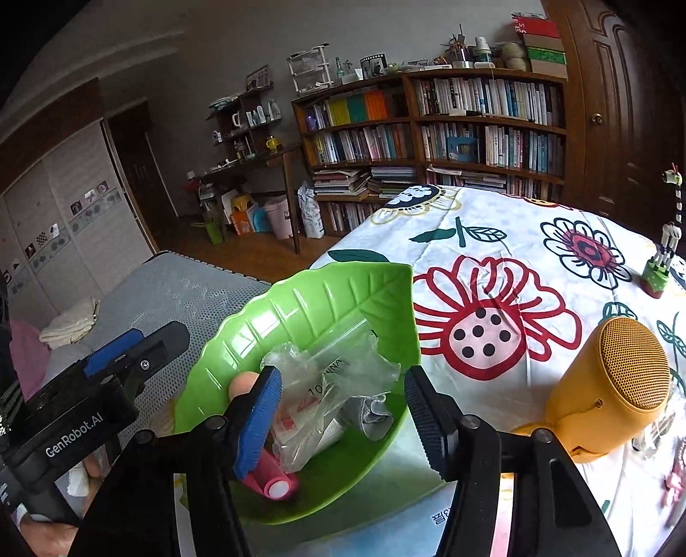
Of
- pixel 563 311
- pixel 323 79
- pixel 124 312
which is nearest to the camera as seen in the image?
pixel 563 311

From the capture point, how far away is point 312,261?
1.761 m

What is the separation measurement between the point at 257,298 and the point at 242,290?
0.757m

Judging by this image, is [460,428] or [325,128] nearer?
[460,428]

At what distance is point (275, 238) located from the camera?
2182mm

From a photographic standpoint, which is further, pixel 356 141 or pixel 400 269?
pixel 356 141

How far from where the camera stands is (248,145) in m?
1.880

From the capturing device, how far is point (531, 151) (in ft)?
2.875

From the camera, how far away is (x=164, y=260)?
1.489 metres

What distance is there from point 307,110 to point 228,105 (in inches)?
34.75

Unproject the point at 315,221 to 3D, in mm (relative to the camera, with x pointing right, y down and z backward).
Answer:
(-221, -603, -1905)

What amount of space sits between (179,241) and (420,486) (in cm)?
369.3

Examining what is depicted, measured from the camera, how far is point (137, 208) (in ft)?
7.071

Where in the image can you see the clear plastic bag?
[330,386]

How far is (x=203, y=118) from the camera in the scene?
2077 mm

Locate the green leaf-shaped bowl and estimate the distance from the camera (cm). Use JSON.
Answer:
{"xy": [317, 300], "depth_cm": 25.5}

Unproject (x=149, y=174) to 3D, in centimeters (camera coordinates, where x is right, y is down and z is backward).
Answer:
(-348.5, -228.2, -333.5)

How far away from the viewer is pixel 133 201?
2073mm

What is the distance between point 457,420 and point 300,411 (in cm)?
10.4
